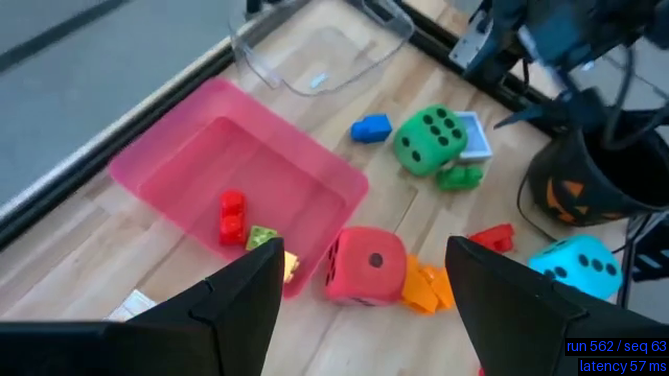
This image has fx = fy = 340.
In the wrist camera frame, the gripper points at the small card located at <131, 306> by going down.
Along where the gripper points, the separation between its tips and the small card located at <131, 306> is 19.9cm.
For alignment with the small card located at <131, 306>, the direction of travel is left.
